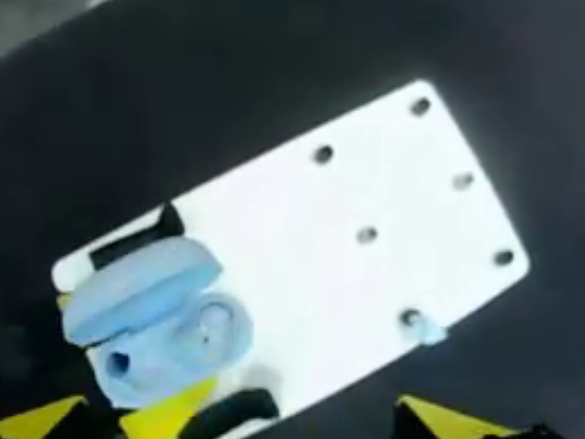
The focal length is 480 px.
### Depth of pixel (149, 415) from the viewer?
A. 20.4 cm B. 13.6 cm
B

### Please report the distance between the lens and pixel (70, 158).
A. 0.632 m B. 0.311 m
B

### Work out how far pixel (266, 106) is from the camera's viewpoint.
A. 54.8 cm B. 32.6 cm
B

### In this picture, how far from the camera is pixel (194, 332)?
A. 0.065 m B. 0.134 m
B

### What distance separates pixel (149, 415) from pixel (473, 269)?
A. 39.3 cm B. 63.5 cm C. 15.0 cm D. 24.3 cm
D

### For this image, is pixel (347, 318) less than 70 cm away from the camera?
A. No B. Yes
B

